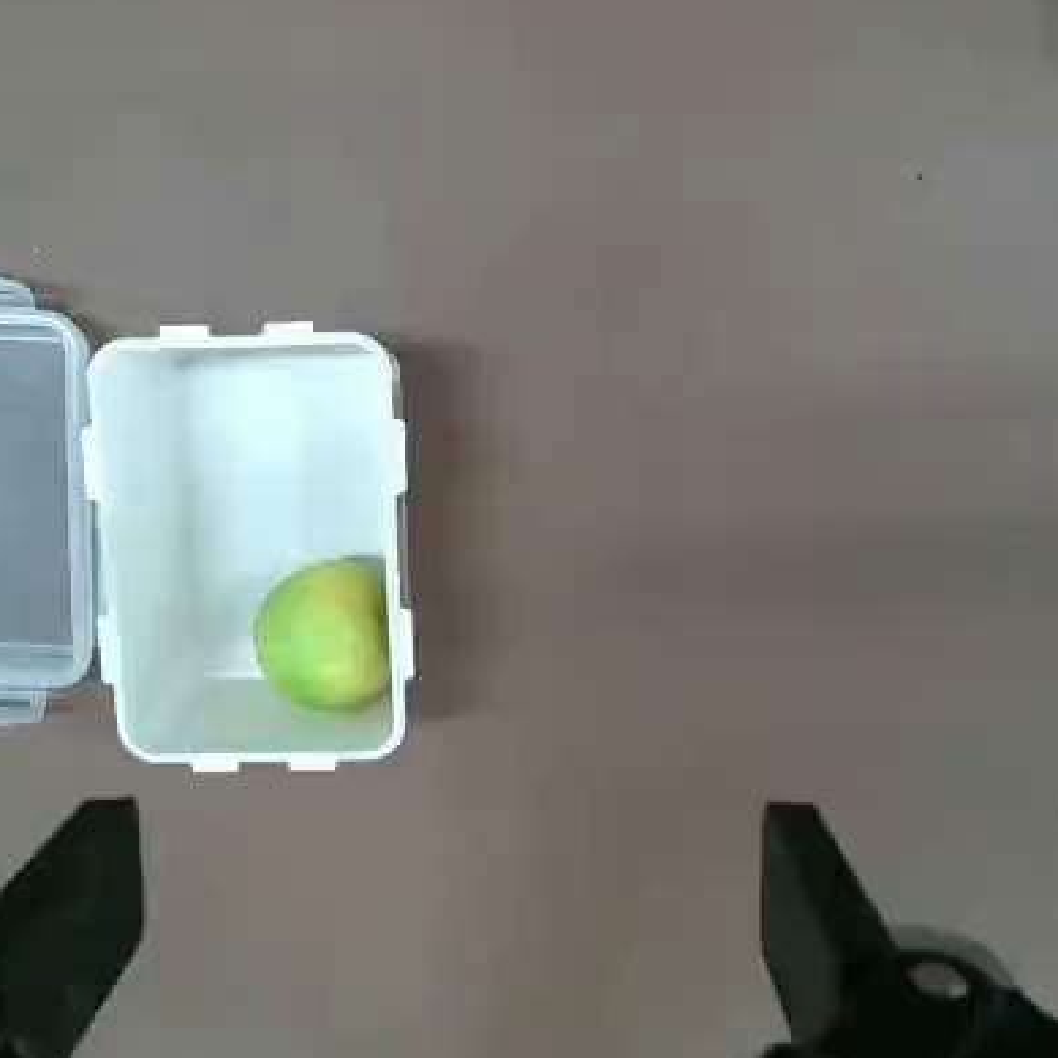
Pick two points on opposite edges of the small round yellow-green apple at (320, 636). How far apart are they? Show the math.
Actual size ≈ 8.1 cm
Endpoints: (315, 563), (325, 709)
Size in the image = √((325 − 315)² + (709 − 563)²) = 146 px
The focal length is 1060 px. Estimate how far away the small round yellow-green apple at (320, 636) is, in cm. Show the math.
Depth = focal length × actual size ÷ size in the image = 1060 × 8.1 ÷ 146 = 58.8 cm
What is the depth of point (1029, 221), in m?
0.60
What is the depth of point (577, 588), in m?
0.63
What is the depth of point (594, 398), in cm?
61.7
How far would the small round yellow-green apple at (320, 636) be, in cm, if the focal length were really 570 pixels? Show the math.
Depth = focal length × actual size ÷ size in the image = 570 × 8.1 ÷ 146 = 31.6 cm
